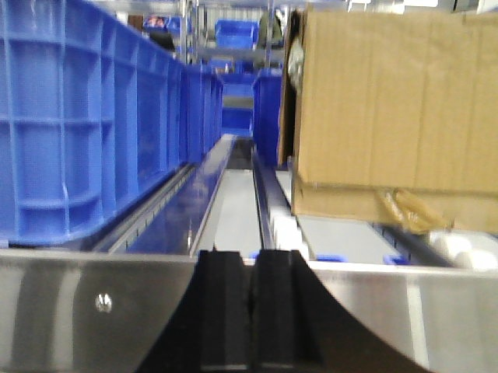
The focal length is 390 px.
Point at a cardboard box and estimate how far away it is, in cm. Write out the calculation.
Position in the image: (389, 109)
Edge pixels: (394, 224), (400, 15)
Apparent span = sqrt((400 - 394)^2 + (224 - 15)^2) = 209 px
Actual span: about 19.2 cm
Distance = focal length * actual span / apparent span = 390 * 19.2 / 209 = 35.8 cm
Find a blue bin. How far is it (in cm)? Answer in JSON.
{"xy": [71, 124], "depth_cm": 27.2}
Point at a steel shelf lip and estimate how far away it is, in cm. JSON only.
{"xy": [92, 303], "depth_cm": 19.1}
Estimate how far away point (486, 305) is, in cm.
21.0
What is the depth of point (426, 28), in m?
0.348
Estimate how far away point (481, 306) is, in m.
0.208
